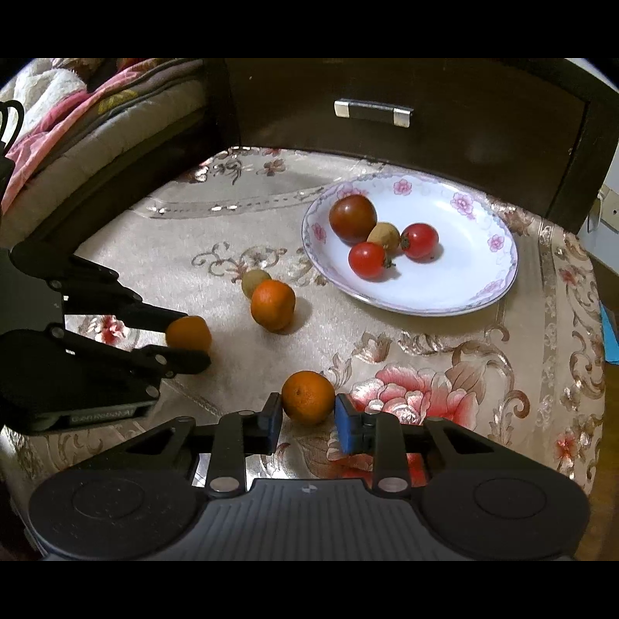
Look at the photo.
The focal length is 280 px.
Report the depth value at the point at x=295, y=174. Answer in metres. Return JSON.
{"value_m": 0.323}
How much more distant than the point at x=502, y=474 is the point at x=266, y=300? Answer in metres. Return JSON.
{"value_m": 0.137}
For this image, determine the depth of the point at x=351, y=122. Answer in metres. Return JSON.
{"value_m": 0.275}
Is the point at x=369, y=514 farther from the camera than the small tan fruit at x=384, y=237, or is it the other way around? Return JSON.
{"value": "small tan fruit at x=384, y=237"}
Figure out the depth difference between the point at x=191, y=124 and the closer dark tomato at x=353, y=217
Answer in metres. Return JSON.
{"value_m": 0.139}
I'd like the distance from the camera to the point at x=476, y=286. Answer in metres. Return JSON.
{"value_m": 0.191}
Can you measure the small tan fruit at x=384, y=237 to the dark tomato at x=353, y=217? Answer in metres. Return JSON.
{"value_m": 0.029}
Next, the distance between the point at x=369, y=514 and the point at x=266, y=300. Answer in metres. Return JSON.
{"value_m": 0.157}
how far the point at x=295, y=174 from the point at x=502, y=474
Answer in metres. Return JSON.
{"value_m": 0.364}
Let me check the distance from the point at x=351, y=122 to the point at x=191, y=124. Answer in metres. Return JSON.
{"value_m": 0.271}
